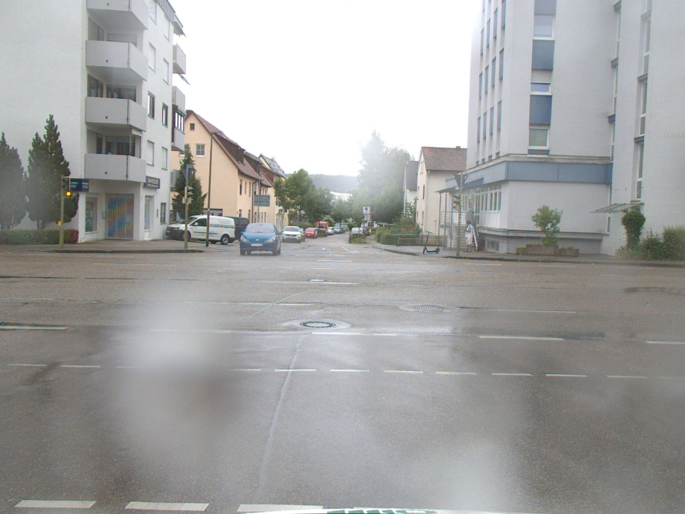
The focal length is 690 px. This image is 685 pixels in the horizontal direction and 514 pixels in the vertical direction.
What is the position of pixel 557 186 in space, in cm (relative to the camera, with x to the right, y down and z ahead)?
(1156, -363, 3715)

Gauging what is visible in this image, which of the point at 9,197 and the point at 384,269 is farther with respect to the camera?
the point at 9,197

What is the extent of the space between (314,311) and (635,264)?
19119 mm

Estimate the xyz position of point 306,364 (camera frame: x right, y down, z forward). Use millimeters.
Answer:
(-481, 1358, 9166)

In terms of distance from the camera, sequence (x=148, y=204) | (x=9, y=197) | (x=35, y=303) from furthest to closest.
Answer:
(x=148, y=204) → (x=9, y=197) → (x=35, y=303)

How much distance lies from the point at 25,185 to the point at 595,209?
2884cm

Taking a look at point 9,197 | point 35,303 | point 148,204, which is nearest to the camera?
point 35,303

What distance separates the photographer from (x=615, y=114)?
3582 centimetres

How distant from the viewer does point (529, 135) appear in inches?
1461

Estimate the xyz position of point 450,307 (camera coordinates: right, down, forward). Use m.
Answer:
(2.43, 1.09, 15.57)

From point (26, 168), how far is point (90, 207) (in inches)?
193

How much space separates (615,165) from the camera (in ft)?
117

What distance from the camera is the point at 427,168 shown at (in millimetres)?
73591

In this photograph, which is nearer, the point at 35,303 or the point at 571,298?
the point at 35,303

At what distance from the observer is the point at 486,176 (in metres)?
42.6

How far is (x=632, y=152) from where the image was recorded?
110 feet

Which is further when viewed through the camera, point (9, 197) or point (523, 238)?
point (523, 238)

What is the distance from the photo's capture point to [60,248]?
102ft

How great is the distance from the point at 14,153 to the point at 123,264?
10.9 metres

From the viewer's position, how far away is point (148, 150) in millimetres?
40900

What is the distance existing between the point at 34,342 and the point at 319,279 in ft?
37.0

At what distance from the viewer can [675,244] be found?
29870mm

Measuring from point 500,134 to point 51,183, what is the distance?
2443 centimetres
